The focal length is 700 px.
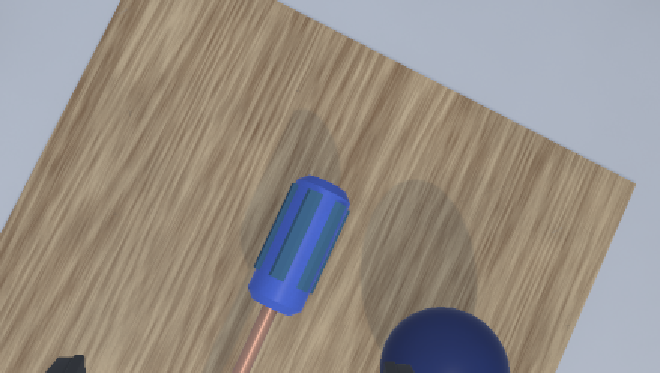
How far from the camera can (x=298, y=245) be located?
23.5 centimetres

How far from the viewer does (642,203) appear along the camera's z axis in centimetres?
28.3

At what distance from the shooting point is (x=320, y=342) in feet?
0.842

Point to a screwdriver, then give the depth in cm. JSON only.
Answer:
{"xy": [287, 271], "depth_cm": 23.4}

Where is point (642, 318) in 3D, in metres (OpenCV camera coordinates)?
(0.120, 0.051, 0.281)

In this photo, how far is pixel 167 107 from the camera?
251 mm

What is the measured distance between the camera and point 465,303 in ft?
0.877

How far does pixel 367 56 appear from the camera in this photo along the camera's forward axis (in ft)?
0.870

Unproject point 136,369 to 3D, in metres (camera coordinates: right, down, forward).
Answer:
(-0.069, 0.065, 0.244)

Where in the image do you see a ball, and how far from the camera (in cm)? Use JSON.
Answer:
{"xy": [453, 366], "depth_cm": 22.2}

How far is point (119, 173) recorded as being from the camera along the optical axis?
24.6 centimetres

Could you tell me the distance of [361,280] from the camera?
0.261 meters
